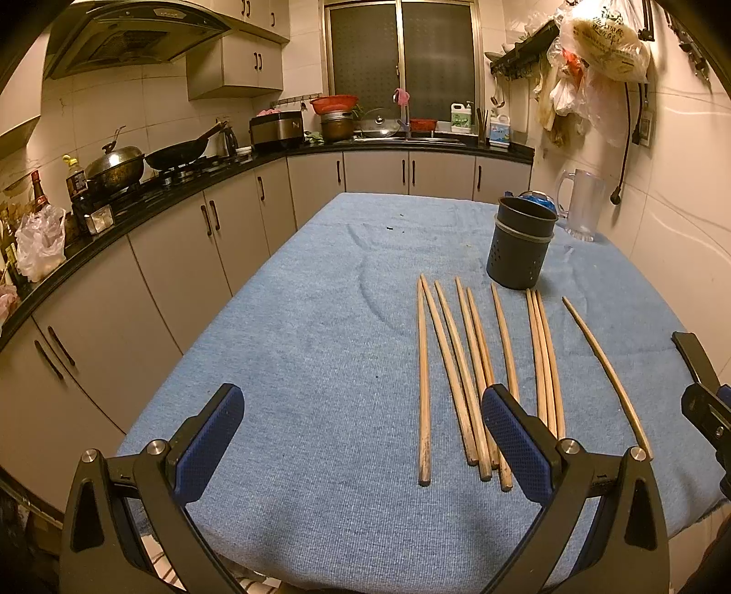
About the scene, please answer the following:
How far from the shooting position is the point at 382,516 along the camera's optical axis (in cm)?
13.1

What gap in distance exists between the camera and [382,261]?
37.6 centimetres

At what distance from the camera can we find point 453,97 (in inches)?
60.79

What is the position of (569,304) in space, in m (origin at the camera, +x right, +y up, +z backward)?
(0.258, -0.001, -0.282)

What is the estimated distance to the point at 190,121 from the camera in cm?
116.6

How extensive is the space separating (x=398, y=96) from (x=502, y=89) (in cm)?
73.7

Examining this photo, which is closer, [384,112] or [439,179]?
[439,179]

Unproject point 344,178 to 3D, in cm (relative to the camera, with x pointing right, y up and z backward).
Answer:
(-11.1, 71.8, -149.1)

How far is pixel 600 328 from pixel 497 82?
1.931 metres

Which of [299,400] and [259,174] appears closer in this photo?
[299,400]

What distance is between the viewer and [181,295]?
850 mm

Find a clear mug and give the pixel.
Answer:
(580, 204)

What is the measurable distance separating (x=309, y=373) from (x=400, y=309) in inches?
4.69

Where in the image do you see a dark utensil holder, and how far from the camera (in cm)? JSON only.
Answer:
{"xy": [519, 247], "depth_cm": 28.7}

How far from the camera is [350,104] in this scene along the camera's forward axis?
1.507 meters

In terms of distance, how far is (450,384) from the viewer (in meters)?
0.209

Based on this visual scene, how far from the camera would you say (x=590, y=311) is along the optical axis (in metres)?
0.275

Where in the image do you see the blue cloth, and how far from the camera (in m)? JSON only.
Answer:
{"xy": [297, 347], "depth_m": 0.250}

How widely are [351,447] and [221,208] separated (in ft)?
3.709

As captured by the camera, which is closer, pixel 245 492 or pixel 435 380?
pixel 245 492
